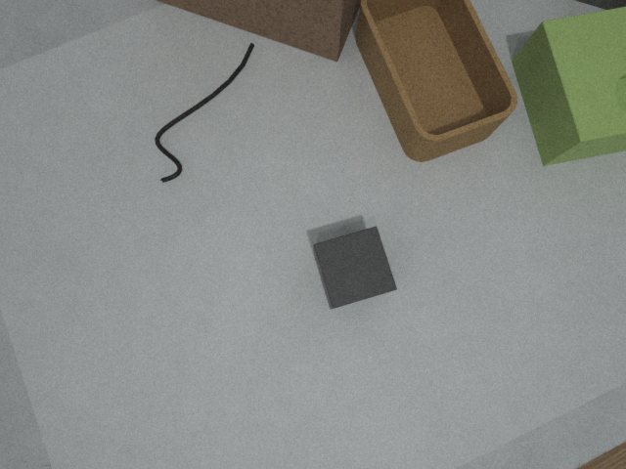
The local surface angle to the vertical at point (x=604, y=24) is 90 deg.
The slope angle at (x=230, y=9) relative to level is 90 deg.
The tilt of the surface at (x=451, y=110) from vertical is 90 deg.
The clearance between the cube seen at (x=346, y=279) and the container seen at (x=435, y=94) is 6.1 centimetres.
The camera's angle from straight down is 10 deg.
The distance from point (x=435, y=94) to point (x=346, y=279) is 14.9 centimetres.
